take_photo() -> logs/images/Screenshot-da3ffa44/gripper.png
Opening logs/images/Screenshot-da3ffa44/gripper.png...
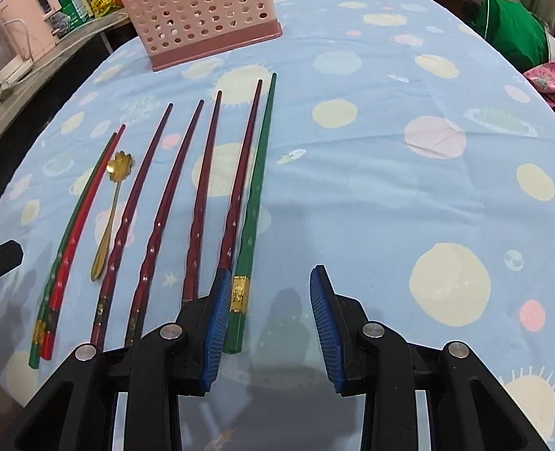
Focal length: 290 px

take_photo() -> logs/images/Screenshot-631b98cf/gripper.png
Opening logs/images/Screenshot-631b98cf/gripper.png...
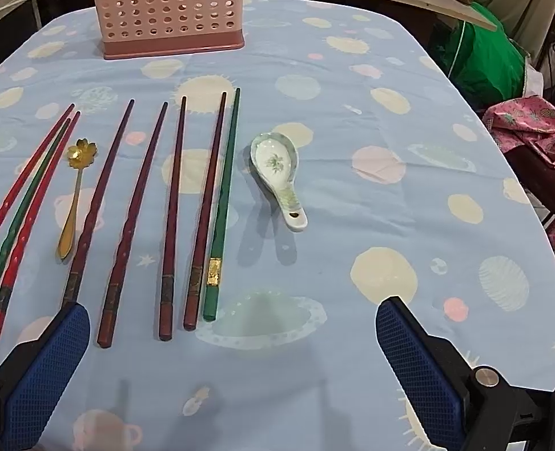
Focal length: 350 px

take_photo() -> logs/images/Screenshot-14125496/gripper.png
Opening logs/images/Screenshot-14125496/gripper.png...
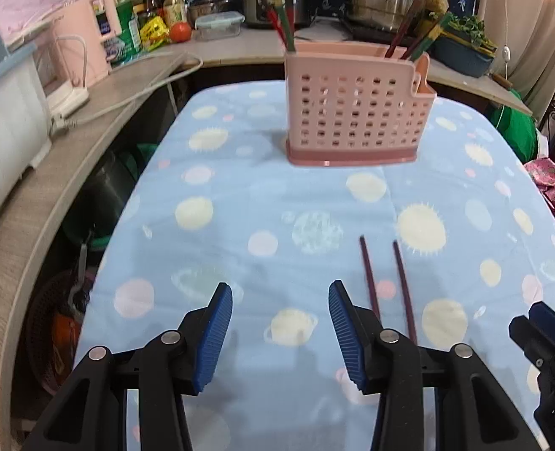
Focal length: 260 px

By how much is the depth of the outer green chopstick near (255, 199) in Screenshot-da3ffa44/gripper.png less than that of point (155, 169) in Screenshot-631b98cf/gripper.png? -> 3.5 inches
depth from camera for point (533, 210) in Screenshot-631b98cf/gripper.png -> around 11.1 inches
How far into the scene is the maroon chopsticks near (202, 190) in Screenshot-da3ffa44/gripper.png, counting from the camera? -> around 7.5 inches
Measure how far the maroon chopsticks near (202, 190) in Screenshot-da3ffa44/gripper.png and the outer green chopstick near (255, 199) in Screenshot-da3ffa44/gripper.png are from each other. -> around 1.5 inches
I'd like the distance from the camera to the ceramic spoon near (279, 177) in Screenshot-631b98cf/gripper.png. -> around 10.6 inches
